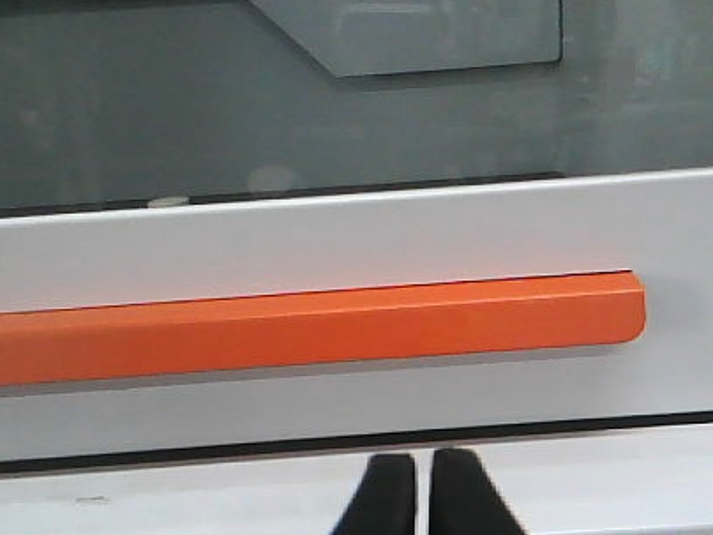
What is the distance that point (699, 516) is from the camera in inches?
12.10

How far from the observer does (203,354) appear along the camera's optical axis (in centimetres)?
33.9

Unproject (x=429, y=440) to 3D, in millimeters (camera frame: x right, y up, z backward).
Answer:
(32, -75, -370)

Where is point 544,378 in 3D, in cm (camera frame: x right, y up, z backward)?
(7.9, -4.7, -35.6)

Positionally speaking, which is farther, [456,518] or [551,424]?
[551,424]

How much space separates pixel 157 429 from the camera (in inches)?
14.57

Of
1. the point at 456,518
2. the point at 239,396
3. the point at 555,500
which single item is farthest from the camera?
the point at 239,396

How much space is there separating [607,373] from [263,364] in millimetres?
142

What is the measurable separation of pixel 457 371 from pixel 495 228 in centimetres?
6.1

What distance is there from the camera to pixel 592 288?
33.2cm

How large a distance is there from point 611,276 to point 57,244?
220mm

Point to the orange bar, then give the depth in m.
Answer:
(244, 336), 0.337 m

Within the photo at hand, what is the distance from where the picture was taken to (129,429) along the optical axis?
37.0cm

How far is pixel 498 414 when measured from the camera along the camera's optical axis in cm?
36.5

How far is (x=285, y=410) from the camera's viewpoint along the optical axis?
36.3 centimetres

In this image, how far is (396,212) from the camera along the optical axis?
1.127 feet

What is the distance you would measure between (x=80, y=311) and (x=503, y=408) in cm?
17.7

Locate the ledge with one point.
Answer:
(705, 484)

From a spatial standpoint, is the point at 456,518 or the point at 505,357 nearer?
the point at 456,518
